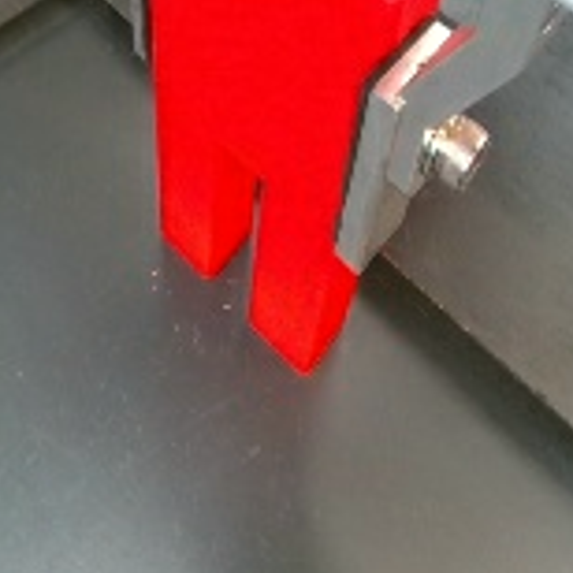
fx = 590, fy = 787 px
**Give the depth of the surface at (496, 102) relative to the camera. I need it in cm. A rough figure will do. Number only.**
18

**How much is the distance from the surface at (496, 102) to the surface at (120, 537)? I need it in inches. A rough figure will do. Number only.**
6

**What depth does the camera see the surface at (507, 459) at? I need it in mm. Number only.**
180

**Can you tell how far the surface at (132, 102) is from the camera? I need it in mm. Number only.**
223

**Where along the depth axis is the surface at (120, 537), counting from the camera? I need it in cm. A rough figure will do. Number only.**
15

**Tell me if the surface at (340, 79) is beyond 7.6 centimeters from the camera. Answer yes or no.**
Yes

